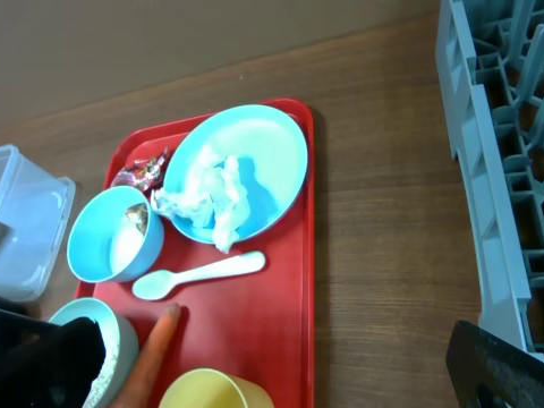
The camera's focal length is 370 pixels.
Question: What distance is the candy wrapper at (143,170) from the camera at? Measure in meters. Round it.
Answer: About 0.50 m from the camera.

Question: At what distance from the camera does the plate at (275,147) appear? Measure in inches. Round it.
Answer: Roughly 17 in.

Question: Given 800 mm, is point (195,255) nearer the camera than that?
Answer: Yes.

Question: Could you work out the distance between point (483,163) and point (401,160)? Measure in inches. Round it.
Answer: Close to 5 in.

